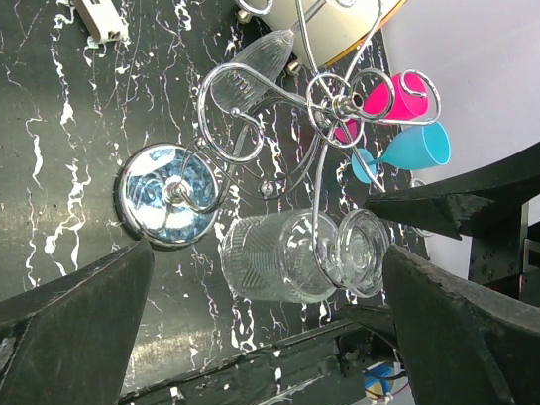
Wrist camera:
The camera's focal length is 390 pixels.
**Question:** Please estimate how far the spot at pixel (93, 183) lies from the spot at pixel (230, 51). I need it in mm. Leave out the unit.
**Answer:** 322

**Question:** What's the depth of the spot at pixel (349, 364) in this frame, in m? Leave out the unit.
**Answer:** 0.659

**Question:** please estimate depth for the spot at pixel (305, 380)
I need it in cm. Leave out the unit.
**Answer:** 61.3

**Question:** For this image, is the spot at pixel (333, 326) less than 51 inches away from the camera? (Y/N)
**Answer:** Y

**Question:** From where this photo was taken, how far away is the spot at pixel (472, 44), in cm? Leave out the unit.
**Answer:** 82.2

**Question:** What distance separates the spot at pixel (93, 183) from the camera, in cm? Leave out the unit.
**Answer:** 47.7

